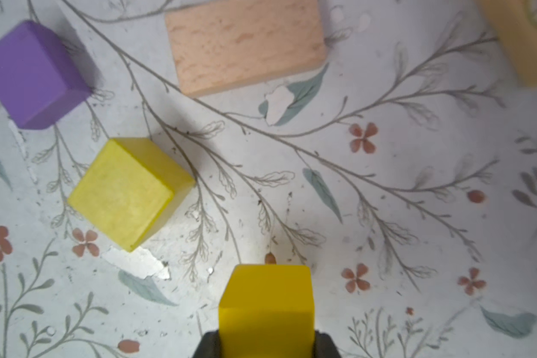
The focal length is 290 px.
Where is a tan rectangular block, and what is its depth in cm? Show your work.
Position in the image: (246, 34)
Edges: (173, 56), (322, 19)
Size in the image = √((322 − 173)² + (56 − 19)²) = 154 px
Real size ≈ 6.0 cm
Depth = focal length × real size / size in the image = 290 × 6.0 / 154 = 11.3 cm
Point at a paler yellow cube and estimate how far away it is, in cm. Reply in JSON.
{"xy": [128, 192], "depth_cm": 10.6}
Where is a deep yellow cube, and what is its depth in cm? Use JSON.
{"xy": [267, 327], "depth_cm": 8.5}
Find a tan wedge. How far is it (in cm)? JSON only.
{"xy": [526, 11], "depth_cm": 10.7}
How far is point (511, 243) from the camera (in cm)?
13.4
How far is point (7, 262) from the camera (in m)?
0.143
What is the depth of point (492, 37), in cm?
12.2
